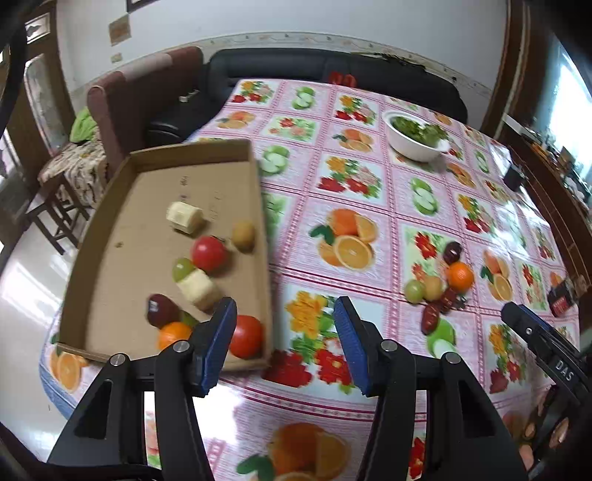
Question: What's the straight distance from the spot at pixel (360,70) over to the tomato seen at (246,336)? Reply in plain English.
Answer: I'd say 1.543 metres.

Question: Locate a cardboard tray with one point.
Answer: (111,237)

